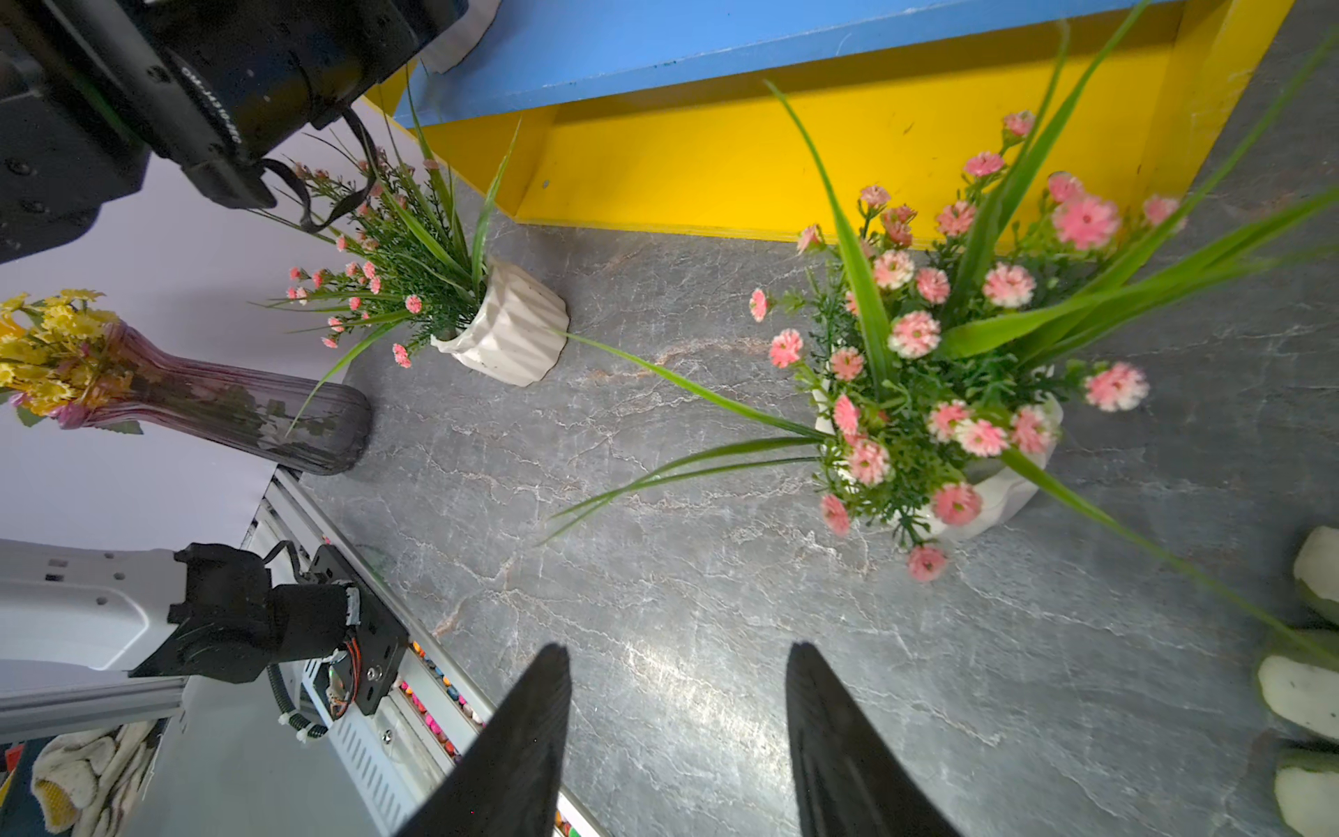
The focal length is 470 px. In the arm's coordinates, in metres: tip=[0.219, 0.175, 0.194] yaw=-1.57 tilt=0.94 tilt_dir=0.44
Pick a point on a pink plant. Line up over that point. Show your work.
Pink plant: pixel (913, 338)
Going straight down, the gripper lands at: (854, 627)
Offset right in the image ~ 0.052 m
Offset up in the image ~ 0.072 m
Image right, in the arm's axes = (cos(yaw), sin(yaw)) = (cos(-1.57), sin(-1.57)) = (0.001, -1.000)
Image up, in the arm's axes = (-sin(yaw), cos(yaw)) = (1.000, 0.001)
Move = offset right * image right + offset up * image up = 0.052 * (0.001, -1.000) + 0.072 * (1.000, 0.001) = (0.072, -0.052) m
Goal = tip + move = (0.219, 0.175) + (0.072, -0.052) = (0.291, 0.123) m
Distance to move = sqrt(0.072**2 + (-0.052)**2) = 0.089 m
Lined up already (within 0.02 m)? 0.089 >= 0.02, so no
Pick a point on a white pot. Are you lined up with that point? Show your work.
White pot: pixel (509, 344)
Going straight down, the gripper lands at: (854, 627)
Offset right in the image ~ -0.232 m
Offset up in the image ~ 0.190 m
Image right, in the arm's axes = (cos(yaw), sin(yaw)) = (cos(-1.57), sin(-1.57)) = (0.001, -1.000)
Image up, in the arm's axes = (-sin(yaw), cos(yaw)) = (1.000, 0.001)
Move = offset right * image right + offset up * image up = -0.232 * (0.001, -1.000) + 0.190 * (1.000, 0.001) = (0.190, 0.232) m
Goal = tip + move = (0.219, 0.175) + (0.190, 0.232) = (0.409, 0.407) m
Distance to move = sqrt(0.190**2 + 0.232**2) = 0.300 m
Lined up (within 0.02 m)? 0.300 >= 0.02, so no
